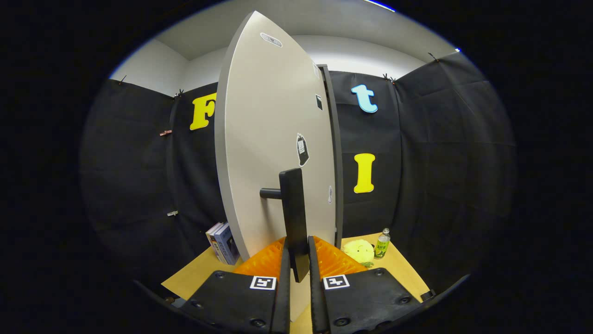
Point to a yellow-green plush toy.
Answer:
(359, 251)

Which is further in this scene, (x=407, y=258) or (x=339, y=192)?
(x=407, y=258)

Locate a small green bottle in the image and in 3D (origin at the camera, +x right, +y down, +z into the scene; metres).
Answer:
(382, 243), at (0.378, 0.372, 0.552)

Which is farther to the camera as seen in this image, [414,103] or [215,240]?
[414,103]

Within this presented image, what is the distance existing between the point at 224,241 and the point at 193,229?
1.887 feet

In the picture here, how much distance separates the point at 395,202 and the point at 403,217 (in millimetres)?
176

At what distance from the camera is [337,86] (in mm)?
911

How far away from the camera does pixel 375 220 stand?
41.89 inches

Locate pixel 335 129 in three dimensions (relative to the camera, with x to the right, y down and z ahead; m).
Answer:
(0.098, -0.139, 0.397)

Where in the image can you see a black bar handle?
(294, 218)

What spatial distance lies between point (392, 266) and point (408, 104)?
47.50 inches

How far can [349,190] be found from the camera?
102.2 cm

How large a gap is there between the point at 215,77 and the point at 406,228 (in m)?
2.089

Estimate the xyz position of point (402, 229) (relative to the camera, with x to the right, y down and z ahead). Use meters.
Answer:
(0.866, 0.548, 0.981)

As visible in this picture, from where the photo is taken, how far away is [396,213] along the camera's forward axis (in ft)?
3.506

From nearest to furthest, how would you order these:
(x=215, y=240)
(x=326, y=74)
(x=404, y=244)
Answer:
1. (x=326, y=74)
2. (x=215, y=240)
3. (x=404, y=244)

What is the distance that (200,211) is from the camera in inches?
36.37

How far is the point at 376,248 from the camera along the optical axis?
576mm

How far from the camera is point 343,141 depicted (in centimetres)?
96.7

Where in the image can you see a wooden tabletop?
[194, 275]

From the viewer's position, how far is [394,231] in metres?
1.067
